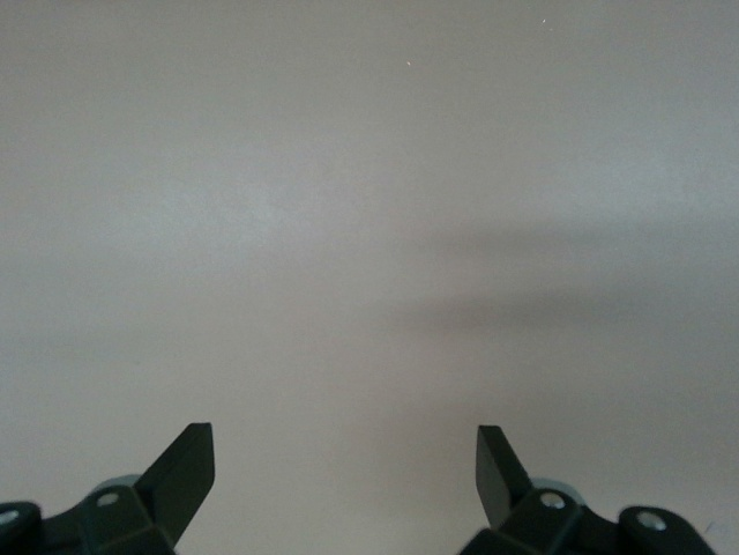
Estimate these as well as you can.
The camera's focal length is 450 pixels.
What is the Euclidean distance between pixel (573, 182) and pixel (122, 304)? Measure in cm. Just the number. 56.1
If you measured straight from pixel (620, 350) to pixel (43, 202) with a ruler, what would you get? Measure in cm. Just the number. 72.3
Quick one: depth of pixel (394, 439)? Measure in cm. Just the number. 57.0
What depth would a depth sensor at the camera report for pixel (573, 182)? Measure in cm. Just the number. 50.9
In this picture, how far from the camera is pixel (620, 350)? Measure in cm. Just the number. 53.7
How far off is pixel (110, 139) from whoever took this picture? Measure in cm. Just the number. 52.7
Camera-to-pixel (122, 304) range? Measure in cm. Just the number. 55.6
